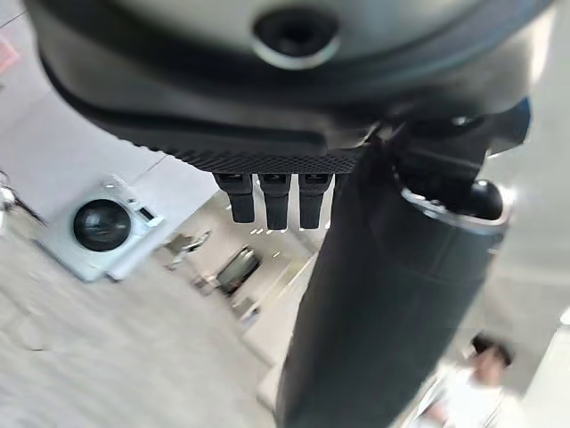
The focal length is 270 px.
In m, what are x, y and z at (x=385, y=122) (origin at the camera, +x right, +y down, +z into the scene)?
(0.020, -0.024, 0.063)

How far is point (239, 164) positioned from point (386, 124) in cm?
5.5

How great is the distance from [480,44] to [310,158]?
5.1 centimetres

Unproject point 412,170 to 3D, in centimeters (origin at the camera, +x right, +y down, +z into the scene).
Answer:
(2.8, -1.3, 6.5)

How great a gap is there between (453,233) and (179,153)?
0.073 meters

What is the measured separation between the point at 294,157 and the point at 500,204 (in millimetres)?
54

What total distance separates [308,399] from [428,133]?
8.5cm

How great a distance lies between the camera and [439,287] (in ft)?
0.210

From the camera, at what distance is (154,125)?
64mm

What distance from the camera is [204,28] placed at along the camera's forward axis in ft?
0.159

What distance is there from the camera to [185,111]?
0.061 meters

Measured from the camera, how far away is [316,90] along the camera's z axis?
0.055m

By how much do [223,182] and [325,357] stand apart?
3.58 inches

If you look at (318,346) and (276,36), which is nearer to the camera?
(276,36)

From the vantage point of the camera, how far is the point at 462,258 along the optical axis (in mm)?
62

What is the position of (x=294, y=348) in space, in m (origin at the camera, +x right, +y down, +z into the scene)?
(-0.001, 0.042, 0.092)

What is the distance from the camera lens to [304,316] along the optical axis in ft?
0.291

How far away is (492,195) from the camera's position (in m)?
0.064

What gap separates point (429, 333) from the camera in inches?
2.77

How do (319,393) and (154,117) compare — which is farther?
(319,393)
